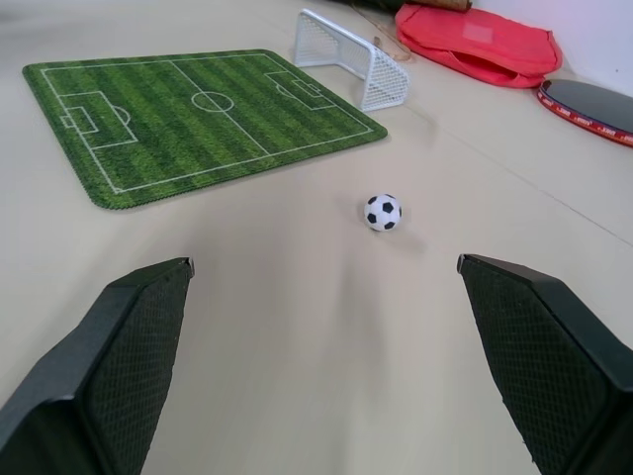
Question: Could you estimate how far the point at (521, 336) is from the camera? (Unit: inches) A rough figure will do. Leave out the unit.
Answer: 3

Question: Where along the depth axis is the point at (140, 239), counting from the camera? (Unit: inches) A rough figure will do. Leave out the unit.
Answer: 8

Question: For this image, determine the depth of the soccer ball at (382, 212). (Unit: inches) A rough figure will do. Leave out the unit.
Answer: 9

